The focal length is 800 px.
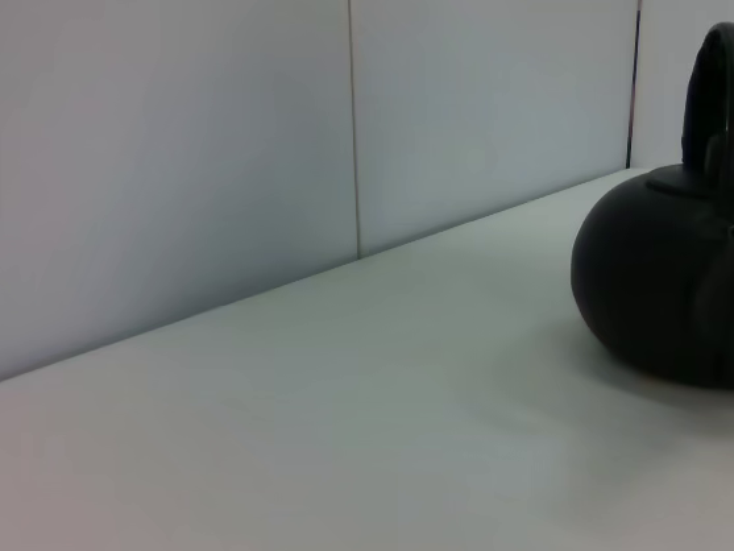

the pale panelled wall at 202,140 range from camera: 48.2 cm
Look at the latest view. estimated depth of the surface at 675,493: 29.0 cm
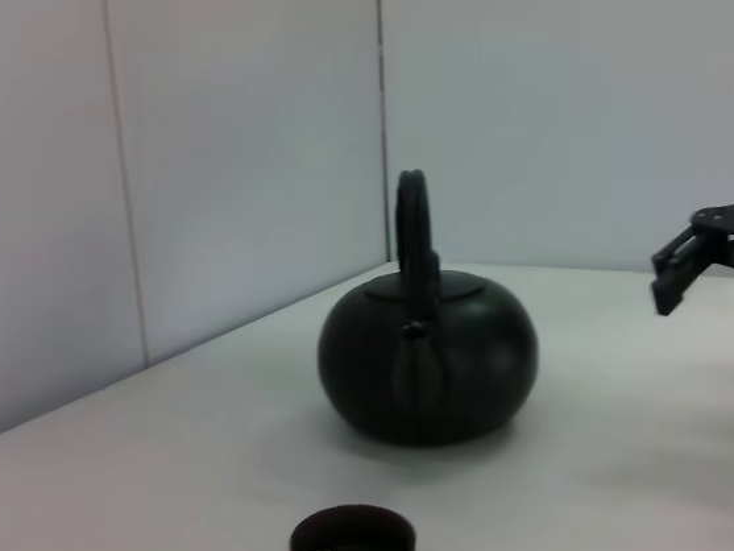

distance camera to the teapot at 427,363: 39.5 cm
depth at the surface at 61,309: 57.9 cm
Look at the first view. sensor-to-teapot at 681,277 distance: 33.6 cm
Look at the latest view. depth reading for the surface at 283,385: 58.5 cm
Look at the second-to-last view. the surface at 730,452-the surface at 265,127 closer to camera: The surface at 730,452
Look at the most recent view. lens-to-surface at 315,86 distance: 82.5 cm
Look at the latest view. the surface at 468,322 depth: 43.4 cm
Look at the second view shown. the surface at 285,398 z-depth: 55.7 cm
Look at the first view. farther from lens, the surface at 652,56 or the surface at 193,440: The surface at 652,56
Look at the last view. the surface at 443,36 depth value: 89.3 cm
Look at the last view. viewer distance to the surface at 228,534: 38.4 cm
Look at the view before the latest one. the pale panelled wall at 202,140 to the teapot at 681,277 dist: 28.3 cm
